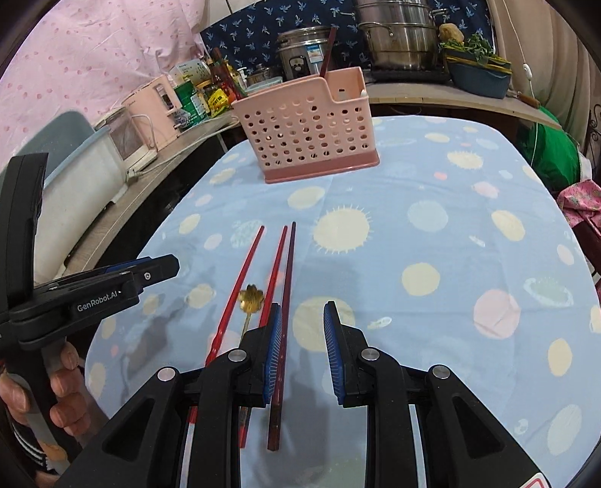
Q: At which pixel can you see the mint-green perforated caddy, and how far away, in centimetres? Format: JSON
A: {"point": null, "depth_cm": null}
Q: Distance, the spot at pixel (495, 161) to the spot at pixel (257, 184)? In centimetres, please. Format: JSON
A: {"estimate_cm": 40.7}
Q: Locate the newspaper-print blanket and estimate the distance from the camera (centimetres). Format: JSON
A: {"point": null, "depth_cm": null}
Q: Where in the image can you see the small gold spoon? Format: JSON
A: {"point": [250, 297]}
